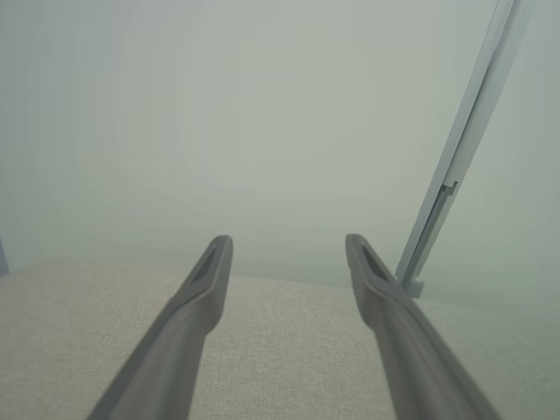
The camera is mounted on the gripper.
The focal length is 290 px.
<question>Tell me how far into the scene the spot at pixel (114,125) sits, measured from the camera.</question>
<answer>57.4 cm</answer>
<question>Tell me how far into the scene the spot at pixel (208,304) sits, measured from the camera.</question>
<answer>8.0 cm</answer>
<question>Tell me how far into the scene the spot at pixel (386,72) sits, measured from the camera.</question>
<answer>55.1 cm</answer>
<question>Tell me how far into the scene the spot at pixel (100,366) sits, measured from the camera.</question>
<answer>24.0 cm</answer>
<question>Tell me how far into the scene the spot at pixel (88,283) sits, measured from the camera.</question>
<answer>34.9 cm</answer>
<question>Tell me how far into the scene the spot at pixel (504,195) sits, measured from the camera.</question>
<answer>63.7 cm</answer>
